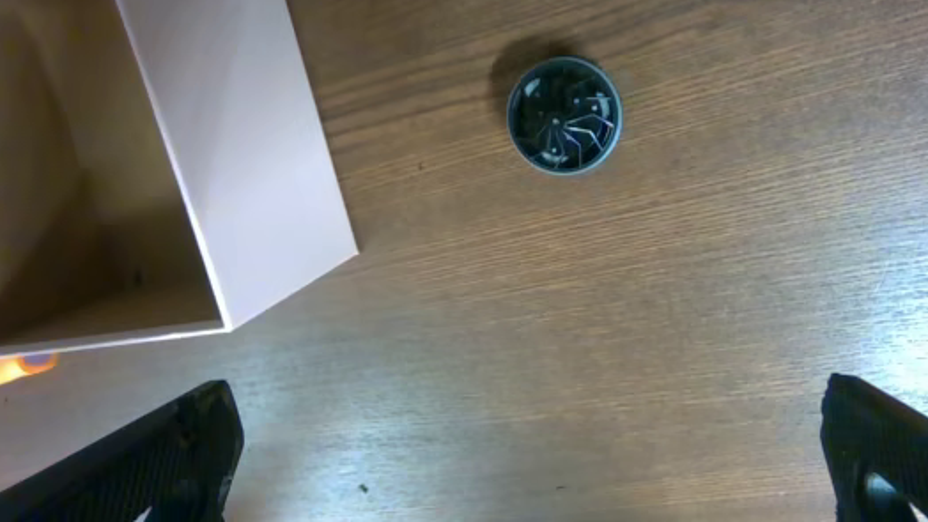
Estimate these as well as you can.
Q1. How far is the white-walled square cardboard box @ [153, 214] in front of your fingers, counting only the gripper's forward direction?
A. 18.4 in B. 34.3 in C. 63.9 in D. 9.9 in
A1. D.

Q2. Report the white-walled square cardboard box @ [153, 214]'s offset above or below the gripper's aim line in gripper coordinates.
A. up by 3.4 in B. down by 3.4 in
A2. B.

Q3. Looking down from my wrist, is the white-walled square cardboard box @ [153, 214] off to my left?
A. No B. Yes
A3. B.

